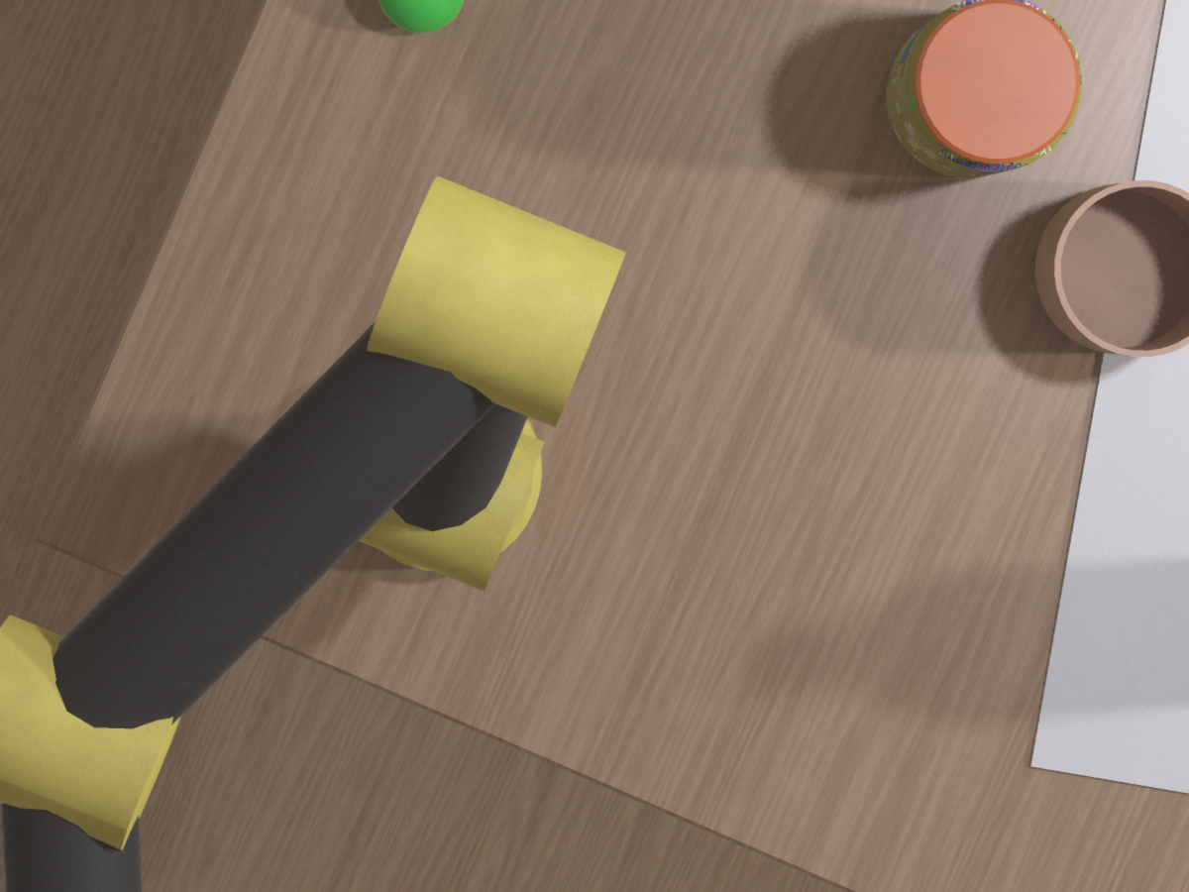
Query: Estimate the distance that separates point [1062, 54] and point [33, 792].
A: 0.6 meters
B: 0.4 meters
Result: A
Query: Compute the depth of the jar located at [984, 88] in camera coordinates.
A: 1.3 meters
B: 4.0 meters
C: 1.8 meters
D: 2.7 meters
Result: C
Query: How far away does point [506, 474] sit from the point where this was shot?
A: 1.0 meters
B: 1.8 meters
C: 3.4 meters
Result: B
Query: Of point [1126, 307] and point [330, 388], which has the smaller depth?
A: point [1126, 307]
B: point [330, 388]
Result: B
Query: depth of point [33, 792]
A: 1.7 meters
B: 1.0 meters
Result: A
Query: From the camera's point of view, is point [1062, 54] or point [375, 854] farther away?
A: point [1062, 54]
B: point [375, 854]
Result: B
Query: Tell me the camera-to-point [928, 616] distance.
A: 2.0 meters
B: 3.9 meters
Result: A
